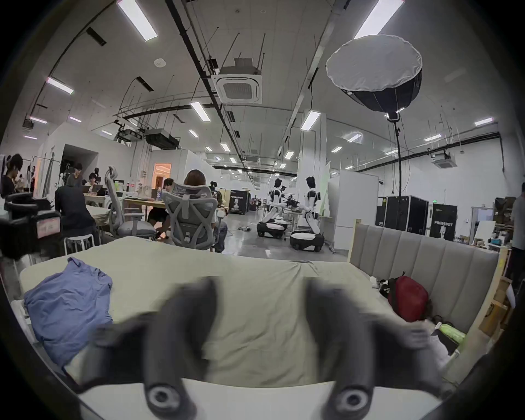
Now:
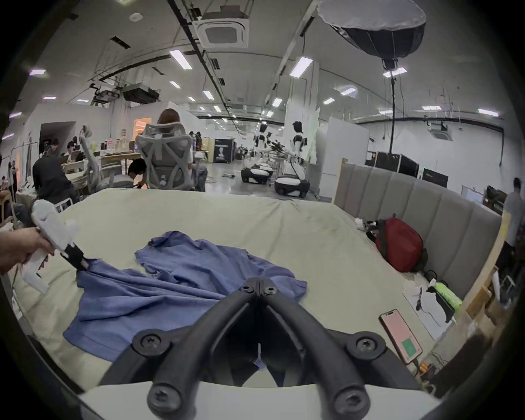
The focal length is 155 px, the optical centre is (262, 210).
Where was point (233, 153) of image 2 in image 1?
[248, 204]
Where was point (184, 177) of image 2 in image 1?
[208, 235]
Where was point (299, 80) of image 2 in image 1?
[309, 132]
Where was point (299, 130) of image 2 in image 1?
[313, 186]
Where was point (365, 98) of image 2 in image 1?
[371, 142]
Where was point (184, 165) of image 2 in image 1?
[208, 224]
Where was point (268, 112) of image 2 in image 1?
[281, 164]
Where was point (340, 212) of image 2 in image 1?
[356, 271]
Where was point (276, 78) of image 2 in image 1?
[287, 131]
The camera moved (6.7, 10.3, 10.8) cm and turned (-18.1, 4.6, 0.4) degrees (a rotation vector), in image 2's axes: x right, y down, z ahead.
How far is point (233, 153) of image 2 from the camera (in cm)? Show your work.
Same point in image 1: (248, 204)
Lens distortion: small
Corrected for the turn = (248, 204) rotated by (18.1, -4.6, -0.4) degrees = (234, 152)
Disparity in x = 234 − 233 = 1 px, too small to triangulate
Depth ≈ 690.5 cm
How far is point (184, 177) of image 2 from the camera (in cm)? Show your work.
Same point in image 1: (208, 235)
Lens distortion: too large to triangulate
Depth ≈ 134.1 cm
